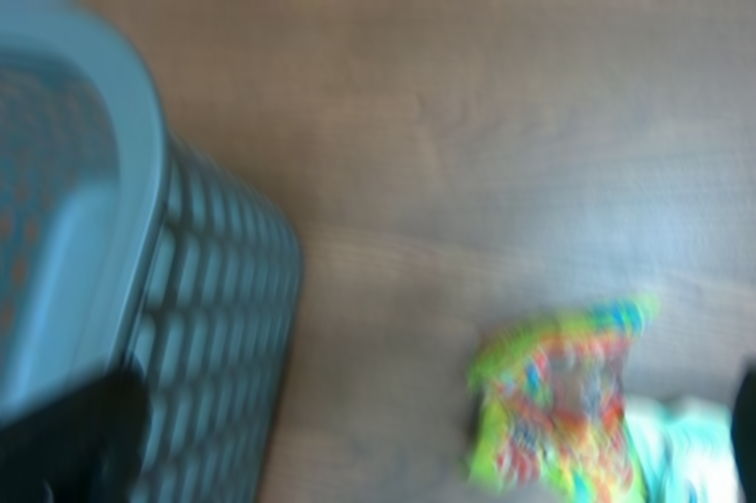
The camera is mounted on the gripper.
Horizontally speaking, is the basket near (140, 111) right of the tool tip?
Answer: No.
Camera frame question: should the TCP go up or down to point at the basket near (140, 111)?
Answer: Up.
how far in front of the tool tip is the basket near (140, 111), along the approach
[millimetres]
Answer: Approx. 117 millimeters.
